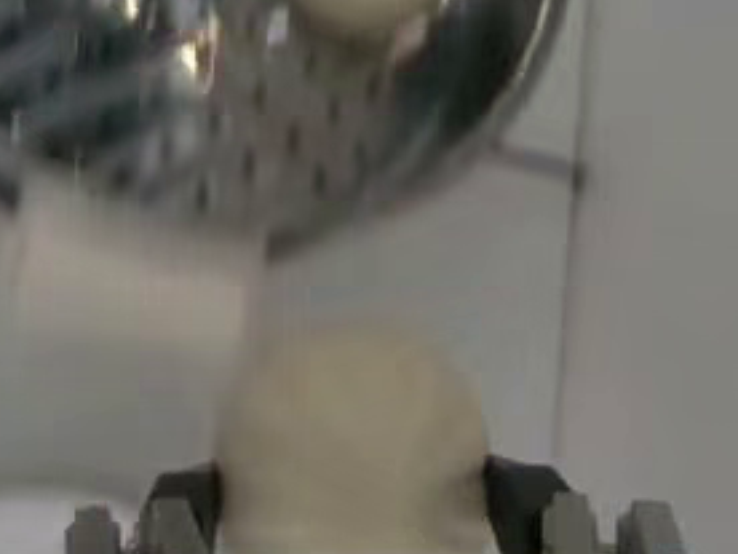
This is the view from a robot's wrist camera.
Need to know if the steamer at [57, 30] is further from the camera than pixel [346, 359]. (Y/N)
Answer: Y
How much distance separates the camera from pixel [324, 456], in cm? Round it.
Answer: About 22 centimetres.
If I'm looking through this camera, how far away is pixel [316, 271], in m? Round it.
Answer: 0.52 metres.
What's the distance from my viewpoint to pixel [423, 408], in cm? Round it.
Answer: 23 centimetres from the camera.
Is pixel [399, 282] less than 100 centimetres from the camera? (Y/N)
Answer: Y
